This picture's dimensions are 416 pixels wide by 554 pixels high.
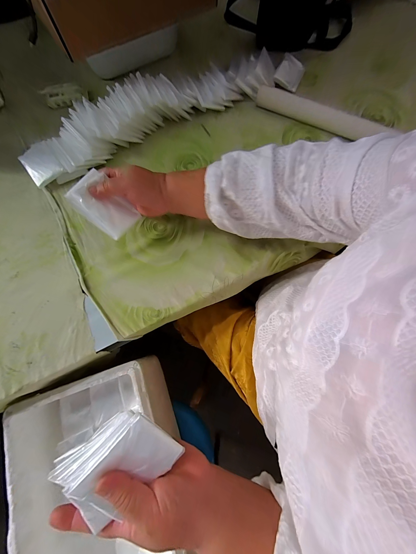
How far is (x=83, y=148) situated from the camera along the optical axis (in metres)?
0.404

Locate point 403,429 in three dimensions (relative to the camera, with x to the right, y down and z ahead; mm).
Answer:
(130, 101, 134)

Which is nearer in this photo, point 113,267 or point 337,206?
point 337,206

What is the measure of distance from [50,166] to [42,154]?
0.099ft

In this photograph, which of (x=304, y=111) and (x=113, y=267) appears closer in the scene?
(x=113, y=267)

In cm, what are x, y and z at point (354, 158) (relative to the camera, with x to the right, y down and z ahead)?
(15.3, -12.4, 21.1)

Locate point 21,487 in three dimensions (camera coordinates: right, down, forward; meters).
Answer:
(-0.329, 0.371, 0.356)

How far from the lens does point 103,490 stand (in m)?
0.192

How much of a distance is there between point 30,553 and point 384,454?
1.870 ft

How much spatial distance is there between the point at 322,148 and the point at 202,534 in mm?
437

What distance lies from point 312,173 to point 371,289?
152mm

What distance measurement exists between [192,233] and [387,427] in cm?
36.3

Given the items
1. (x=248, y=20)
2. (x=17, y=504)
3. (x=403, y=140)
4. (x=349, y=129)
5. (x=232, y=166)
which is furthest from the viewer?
(x=248, y=20)

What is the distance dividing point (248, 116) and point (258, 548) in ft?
2.383

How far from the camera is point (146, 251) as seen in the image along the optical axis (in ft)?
1.282

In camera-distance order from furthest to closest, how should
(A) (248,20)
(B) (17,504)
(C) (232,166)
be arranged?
1. (A) (248,20)
2. (B) (17,504)
3. (C) (232,166)

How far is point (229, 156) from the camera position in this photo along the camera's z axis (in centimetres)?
30.0

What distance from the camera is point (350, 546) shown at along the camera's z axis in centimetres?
13.2

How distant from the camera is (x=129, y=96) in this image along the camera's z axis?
0.420 m

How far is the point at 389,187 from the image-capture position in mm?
184

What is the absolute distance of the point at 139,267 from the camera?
0.384m

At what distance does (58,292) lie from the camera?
37.3 cm

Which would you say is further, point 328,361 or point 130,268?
point 130,268
